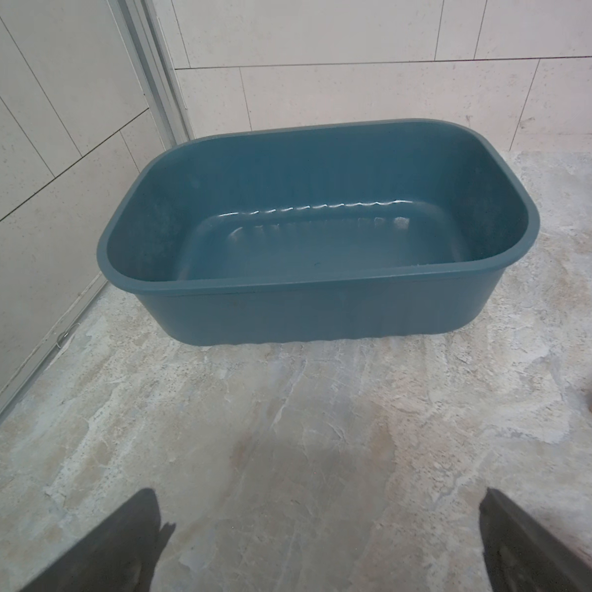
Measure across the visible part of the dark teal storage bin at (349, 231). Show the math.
Actual size: about 23.7 cm
Edges: (98, 245), (538, 219)
Size in pixels = sqrt((538 - 98)^2 + (245 - 219)^2) = 441 px
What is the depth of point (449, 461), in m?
0.164
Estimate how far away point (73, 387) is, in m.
0.198
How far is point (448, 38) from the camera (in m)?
0.324
